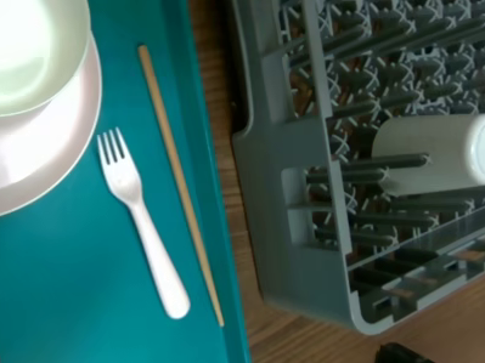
Is the smooth teal plastic tray near (30, 278) less or more of a hazard to an arm working on the right side of the view than to one on the left? -> less
Of the two upright gridlines in a rule-of-thirds overlay, which one, left or right, is closer to the smooth teal plastic tray near (30, 278)? -> left
